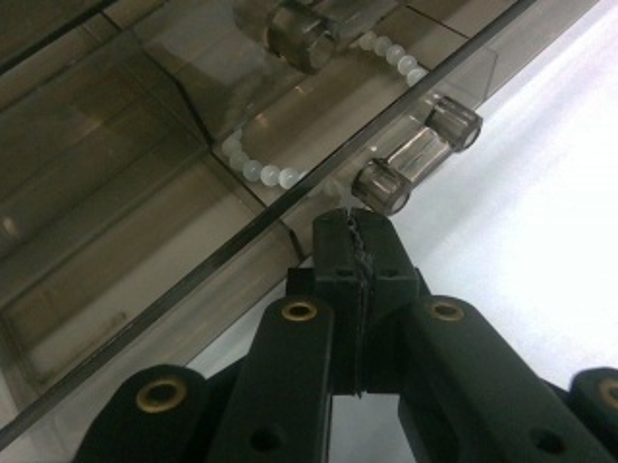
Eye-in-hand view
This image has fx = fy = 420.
**distance camera pixel <535, 49>
In cm, please. Digits only.**
12.8

**Taking depth into account, what's the distance between pixel <406, 26> and pixel <60, 288>, in cm? Digits only.**
12.9

**In this picture, how far from the camera is pixel <60, 288>, in cm? Digits only.**
11.2

**what depth is pixel <385, 180> at
In cm, please. Digits only.**
9.5

**Verify: pixel <489, 145> has smaller depth from the camera than pixel <298, 53>.**
no

